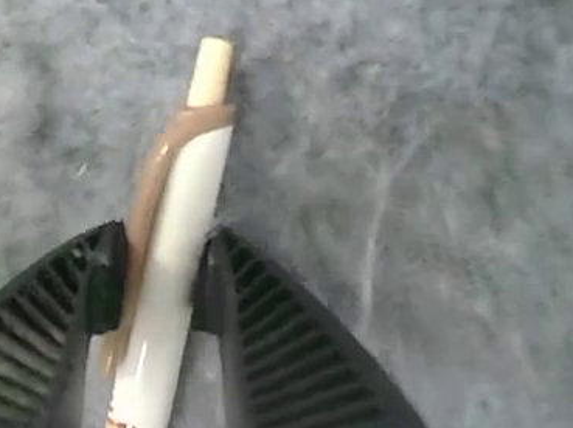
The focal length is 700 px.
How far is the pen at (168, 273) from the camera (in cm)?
12.7
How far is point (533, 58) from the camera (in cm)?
11.6
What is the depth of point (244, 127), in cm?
12.6
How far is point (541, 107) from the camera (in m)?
0.116
